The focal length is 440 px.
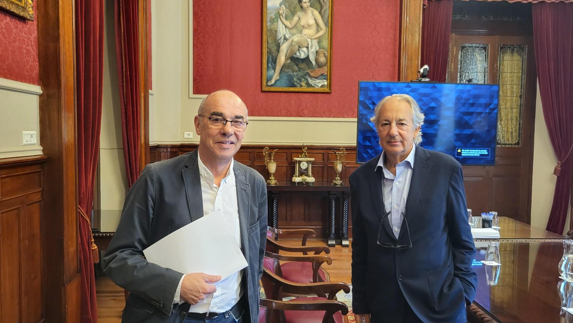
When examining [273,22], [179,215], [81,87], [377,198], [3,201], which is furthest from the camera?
[273,22]

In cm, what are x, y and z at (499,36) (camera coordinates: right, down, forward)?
(312, -183, 634)

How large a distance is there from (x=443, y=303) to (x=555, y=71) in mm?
5722

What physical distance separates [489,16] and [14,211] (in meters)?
6.39

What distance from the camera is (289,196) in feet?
19.5

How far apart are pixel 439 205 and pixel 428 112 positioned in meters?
2.00

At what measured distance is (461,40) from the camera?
6.32m

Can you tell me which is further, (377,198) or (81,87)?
(81,87)

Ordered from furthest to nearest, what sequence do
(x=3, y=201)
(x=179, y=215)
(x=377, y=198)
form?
1. (x=3, y=201)
2. (x=377, y=198)
3. (x=179, y=215)

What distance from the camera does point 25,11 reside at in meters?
2.45

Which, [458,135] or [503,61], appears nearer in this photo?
[458,135]

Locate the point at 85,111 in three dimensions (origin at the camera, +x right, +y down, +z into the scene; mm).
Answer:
(-1445, -358, 3152)

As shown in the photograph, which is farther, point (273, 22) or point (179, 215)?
point (273, 22)

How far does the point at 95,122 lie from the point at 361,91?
81.0 inches

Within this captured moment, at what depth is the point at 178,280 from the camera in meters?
1.29

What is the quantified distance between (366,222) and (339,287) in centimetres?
61

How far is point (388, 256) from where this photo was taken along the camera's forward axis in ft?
5.26

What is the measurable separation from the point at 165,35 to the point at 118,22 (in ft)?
5.00

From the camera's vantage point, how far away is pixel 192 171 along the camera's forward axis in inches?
56.3

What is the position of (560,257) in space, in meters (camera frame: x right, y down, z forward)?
(1.60, 0.56, 2.52)

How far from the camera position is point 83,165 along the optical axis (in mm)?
3036

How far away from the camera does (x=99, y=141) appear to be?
3.34 metres

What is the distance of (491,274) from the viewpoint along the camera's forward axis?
219cm
